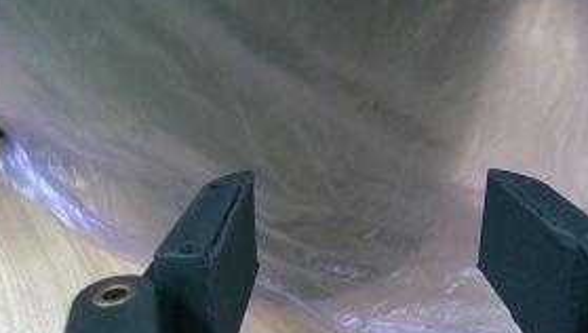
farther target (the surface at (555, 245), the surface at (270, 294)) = surface at (270, 294)
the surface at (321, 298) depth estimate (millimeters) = 192
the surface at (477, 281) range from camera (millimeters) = 186
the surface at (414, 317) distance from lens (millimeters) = 182
